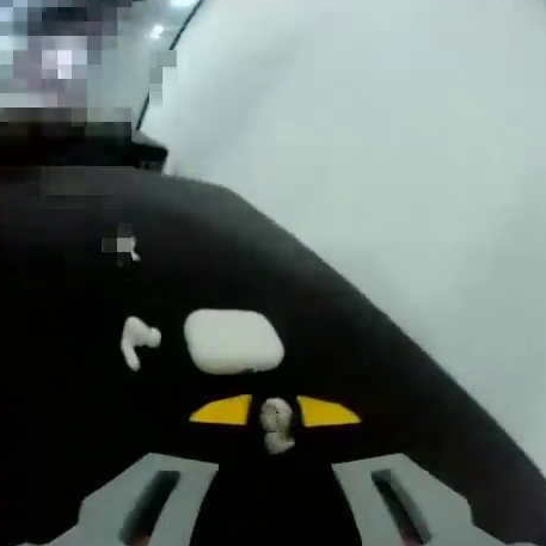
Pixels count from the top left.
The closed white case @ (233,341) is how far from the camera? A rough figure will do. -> 0.14 meters, roughly.
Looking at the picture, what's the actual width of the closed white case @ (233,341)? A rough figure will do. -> Just about 0.06 meters.
